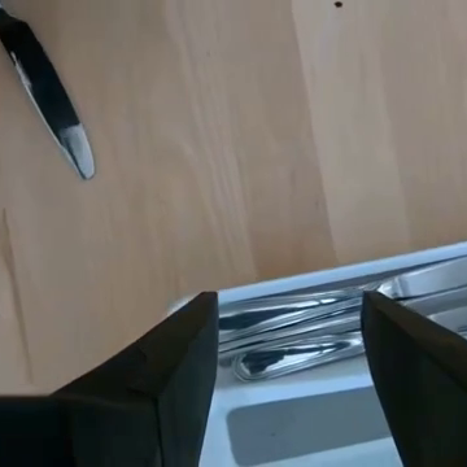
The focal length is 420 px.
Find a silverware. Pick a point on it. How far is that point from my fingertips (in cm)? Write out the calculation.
Where the fingertips would meet: at (293, 308), depth ~ 10.9 cm
Silverware: at (33, 64), depth ~ 24.7 cm
Forward = object depth - fingertip depth = 24.7 - 10.9 = 13.8 cm
Right of the fingertips ~ -14.1 cm
Down from the fingertips ~ -12.1 cm
Total distance = sqrt(forward**2 + right**2 + down**2) = sqrt(13.8**2 + (-14.1)**2 + (-12.1)**2) = 23.1 cm
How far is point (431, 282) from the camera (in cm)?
23.6
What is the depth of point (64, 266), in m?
0.245
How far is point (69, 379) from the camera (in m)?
0.244
